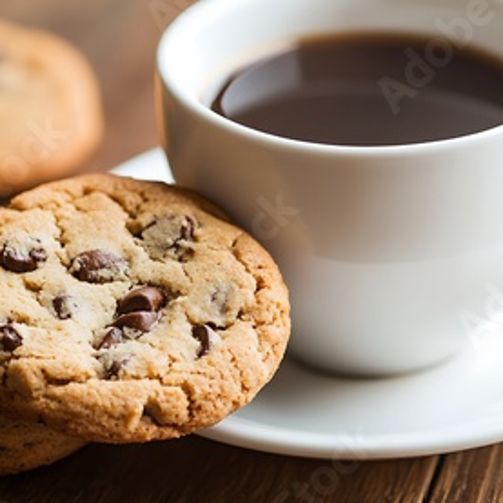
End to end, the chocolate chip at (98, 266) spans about 11 mm.
